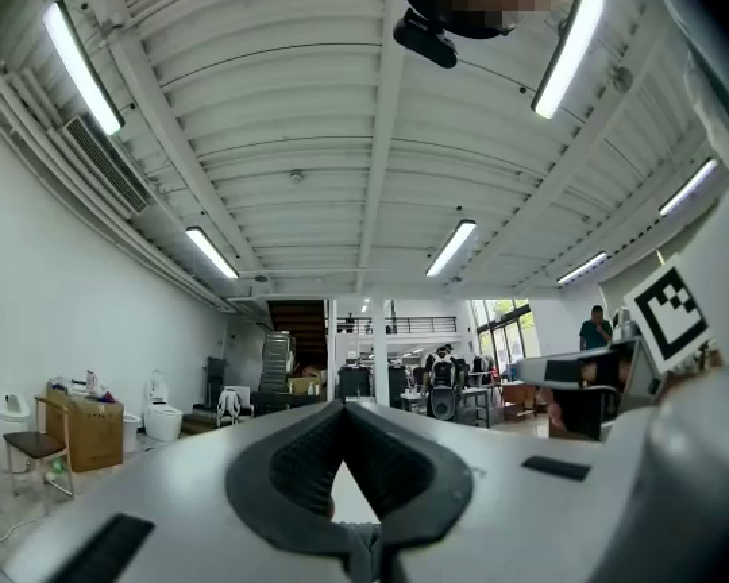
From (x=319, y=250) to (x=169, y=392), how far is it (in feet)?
11.811

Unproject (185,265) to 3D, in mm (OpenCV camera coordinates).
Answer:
(-3192, -511, 2858)

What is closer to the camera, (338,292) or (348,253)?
(348,253)

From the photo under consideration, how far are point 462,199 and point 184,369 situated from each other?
520.6cm

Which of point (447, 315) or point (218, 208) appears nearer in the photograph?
point (218, 208)

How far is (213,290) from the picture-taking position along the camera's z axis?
370.5 cm

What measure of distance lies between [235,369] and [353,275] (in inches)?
154.25

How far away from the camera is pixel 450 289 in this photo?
4.264 metres

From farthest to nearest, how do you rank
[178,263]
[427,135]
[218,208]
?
[178,263] → [218,208] → [427,135]

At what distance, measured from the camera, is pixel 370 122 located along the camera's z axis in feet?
4.557

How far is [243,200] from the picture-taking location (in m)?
1.940

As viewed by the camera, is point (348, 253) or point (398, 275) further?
point (398, 275)

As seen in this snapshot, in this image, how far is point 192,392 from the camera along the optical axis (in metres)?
2.958

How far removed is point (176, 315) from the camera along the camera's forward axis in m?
2.758

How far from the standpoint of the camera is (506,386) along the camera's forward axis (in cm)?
362.9

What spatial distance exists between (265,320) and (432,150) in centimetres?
528.0

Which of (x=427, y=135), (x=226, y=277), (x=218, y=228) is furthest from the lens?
(x=226, y=277)

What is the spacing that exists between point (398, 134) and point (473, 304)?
7550mm

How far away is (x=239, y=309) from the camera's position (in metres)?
4.239

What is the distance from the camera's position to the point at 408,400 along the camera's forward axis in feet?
10.404

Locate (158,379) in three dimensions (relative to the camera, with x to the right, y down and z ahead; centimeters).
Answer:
(-316.8, 137.6, 207.7)

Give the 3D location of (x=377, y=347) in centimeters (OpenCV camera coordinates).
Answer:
(24.8, 104.2, 371.8)

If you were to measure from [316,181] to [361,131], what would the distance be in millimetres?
662
